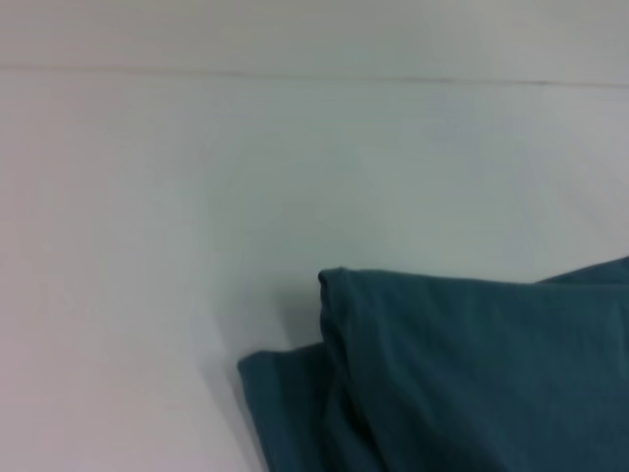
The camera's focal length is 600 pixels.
- Tell me if the shirt near (473, 374) is farther away than point (334, 454).
= yes
- Work out which of point (623, 361) and point (63, 228) is closer to the camera.
= point (63, 228)
- Guess how far point (488, 193) is from the lens. Measure in centimeters. Leave out the unit.
= 39.1
- So how far away from us is point (381, 374) in this picture? Measure in centimeters. Leave out the unit.
= 24.5
